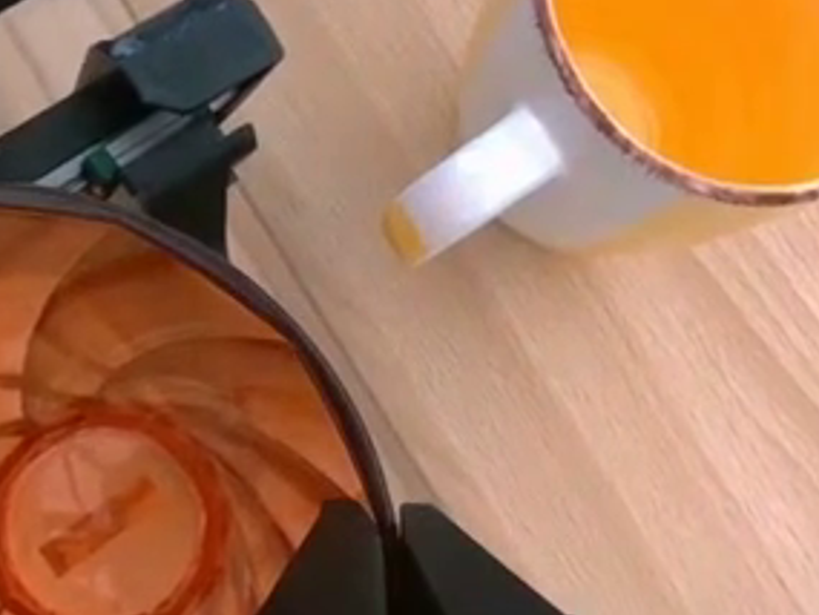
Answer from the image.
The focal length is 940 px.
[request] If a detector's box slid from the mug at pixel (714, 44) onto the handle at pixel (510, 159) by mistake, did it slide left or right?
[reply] left
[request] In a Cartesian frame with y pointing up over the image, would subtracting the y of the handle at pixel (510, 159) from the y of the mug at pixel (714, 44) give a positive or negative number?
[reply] positive
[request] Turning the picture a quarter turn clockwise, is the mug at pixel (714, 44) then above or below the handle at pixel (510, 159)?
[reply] below
